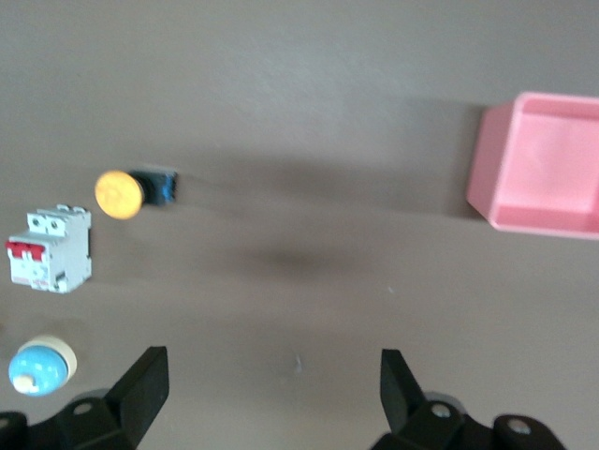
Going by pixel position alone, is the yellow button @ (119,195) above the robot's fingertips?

Yes

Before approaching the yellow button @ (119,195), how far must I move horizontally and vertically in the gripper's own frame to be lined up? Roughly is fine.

Left 14 centimeters, then up 7 centimeters

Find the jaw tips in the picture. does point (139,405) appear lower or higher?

Lower

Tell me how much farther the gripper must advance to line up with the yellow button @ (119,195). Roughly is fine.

14 centimeters

